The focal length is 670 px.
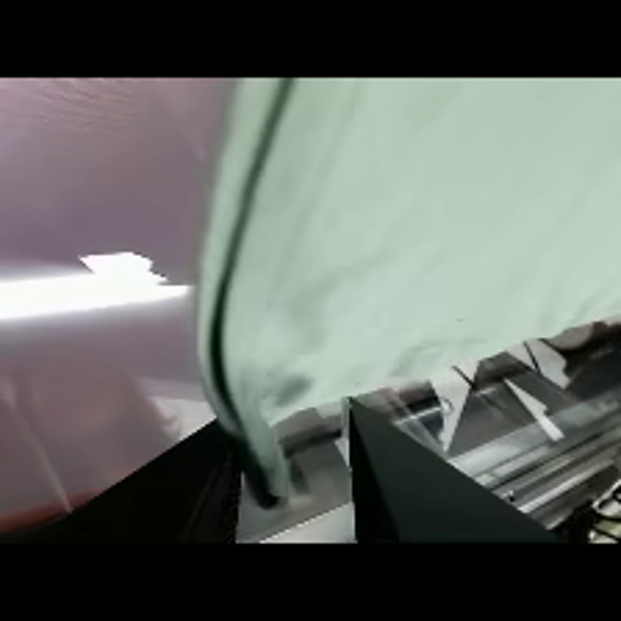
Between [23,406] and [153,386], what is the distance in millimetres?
41

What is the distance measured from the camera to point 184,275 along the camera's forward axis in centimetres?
18.7

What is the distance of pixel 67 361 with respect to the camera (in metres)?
0.189

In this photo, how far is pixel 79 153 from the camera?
5.56 inches

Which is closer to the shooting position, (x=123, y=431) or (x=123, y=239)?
(x=123, y=239)

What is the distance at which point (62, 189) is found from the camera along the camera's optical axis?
146 mm

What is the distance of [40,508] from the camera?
0.240m

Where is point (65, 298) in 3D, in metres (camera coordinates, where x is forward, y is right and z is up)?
(0.170, -0.057, 0.006)

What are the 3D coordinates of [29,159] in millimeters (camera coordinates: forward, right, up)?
(137, -54, 33)

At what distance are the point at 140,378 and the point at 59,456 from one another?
4.1 cm

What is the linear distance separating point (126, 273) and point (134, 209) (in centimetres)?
2.1

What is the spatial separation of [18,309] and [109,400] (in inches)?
2.21

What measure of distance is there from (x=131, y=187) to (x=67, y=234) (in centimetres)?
1.9

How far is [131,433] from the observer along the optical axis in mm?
233

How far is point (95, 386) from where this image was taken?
20.4 centimetres

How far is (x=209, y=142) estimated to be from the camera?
0.158 meters

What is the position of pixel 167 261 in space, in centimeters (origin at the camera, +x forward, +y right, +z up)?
(17.9, -3.3, 1.6)

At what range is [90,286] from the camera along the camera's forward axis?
17.1cm
